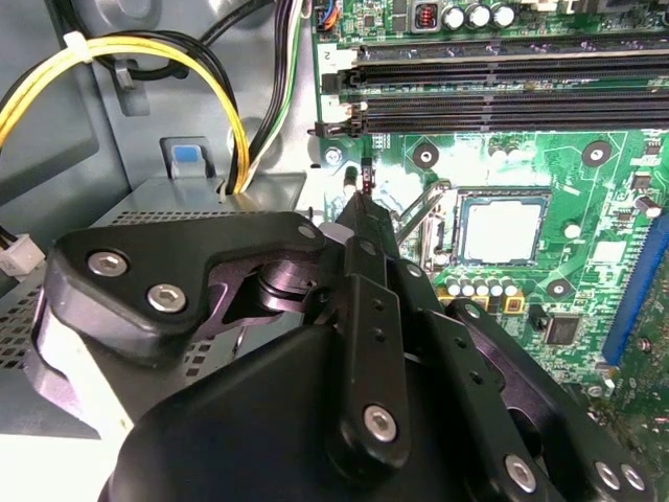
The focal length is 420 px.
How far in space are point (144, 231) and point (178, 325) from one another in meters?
0.026

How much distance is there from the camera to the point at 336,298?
0.341ft

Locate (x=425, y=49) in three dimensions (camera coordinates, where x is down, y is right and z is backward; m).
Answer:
(-0.074, 0.034, -0.153)

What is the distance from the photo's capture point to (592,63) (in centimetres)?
15.8

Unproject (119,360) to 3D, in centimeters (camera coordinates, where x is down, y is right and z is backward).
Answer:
(1.9, -3.6, -6.9)

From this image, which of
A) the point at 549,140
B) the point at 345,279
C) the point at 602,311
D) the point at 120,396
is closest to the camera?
the point at 120,396

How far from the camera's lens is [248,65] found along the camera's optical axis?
18.8 centimetres

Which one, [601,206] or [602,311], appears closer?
[601,206]

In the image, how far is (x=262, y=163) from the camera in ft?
0.689

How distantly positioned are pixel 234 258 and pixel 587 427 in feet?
0.289

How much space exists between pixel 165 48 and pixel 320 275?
0.286 feet

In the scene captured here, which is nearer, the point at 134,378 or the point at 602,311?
the point at 134,378

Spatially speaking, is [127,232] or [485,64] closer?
[127,232]

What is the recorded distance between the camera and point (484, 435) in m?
0.071

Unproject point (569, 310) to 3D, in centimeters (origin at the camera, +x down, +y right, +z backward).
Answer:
(3.5, 13.1, -22.9)

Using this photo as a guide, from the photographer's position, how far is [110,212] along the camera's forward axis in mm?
187

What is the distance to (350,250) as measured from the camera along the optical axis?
0.392 feet

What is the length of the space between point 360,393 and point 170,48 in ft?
0.396

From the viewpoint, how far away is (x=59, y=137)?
176 millimetres

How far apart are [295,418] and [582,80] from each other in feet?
0.575

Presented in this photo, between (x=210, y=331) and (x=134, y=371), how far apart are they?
3.1cm

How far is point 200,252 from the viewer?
8.7cm

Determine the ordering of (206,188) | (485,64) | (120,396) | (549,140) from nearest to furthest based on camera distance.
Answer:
(120,396) → (485,64) → (549,140) → (206,188)
